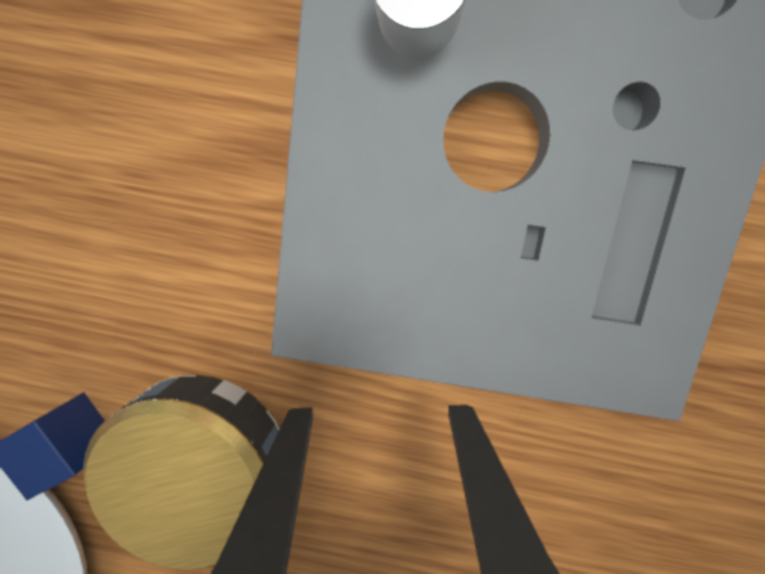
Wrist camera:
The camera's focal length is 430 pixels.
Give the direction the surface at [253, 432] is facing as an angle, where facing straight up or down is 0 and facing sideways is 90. 90°
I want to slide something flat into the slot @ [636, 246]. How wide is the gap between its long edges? 0.02 meters
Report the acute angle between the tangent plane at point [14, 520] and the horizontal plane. 0°
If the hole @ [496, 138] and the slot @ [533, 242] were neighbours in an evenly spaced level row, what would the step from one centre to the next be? 0.04 meters
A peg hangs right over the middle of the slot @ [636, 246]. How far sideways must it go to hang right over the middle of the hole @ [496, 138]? 0.07 meters
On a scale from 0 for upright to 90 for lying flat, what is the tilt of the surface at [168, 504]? 90°
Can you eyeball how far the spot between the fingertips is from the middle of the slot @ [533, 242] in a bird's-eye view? 0.07 meters
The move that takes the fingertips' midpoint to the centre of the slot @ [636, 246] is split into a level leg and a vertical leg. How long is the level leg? 0.11 meters
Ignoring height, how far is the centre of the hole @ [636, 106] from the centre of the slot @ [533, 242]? 0.06 meters
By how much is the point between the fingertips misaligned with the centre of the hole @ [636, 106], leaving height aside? 0.13 meters
